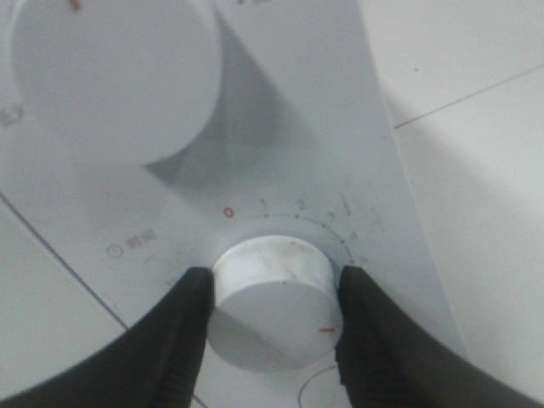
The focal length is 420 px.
[INFO] d(point [286, 32], point [43, 147]) (inches): 2.4
[INFO] point [23, 145] camera depth (inches): 3.9
[INFO] point [23, 145] / point [266, 20] distance (inches): 2.5
